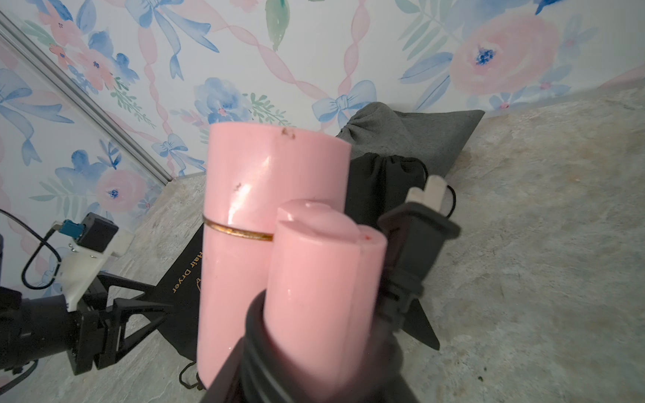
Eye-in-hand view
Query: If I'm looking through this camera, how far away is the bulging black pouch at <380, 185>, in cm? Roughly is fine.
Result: About 34 centimetres
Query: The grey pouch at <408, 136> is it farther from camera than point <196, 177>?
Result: No
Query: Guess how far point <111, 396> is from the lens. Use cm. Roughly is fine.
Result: About 43 centimetres
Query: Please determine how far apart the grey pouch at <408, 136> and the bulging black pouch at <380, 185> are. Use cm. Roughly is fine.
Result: About 16 centimetres
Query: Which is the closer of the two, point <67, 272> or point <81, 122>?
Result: Point <67, 272>
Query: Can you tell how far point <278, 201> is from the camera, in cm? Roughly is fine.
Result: About 9 centimetres
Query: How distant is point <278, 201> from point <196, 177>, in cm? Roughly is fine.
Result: About 87 centimetres
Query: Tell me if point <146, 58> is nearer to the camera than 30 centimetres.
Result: No
